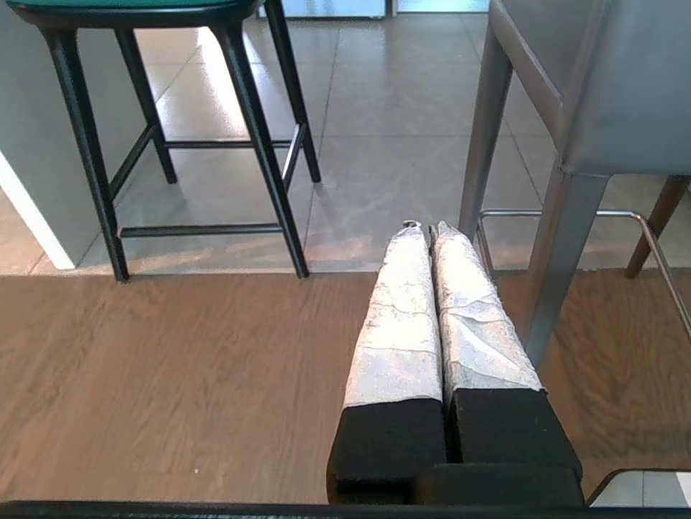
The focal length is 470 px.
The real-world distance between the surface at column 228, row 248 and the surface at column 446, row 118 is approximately 85.7cm.
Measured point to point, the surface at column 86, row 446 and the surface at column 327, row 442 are 39.9cm apart.
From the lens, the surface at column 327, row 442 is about 78.6cm away.
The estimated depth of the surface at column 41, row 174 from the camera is 100.5cm.
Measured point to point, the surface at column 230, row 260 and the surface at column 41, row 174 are 40.9cm apart.
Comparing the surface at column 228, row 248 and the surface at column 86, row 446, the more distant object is the surface at column 228, row 248.
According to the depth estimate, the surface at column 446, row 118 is 153.7cm from the camera.
